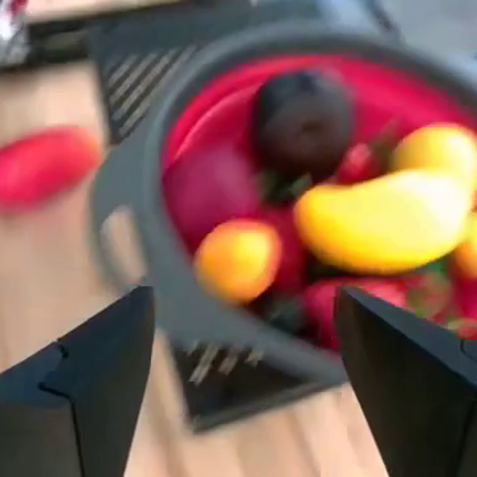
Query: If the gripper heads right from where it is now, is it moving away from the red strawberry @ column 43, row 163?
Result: yes
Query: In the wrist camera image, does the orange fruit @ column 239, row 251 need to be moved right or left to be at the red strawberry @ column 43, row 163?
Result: left
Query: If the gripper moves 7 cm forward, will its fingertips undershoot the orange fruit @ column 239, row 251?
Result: no
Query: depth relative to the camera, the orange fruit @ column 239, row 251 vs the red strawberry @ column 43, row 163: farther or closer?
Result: closer
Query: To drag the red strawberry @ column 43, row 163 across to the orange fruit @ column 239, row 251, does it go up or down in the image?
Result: down
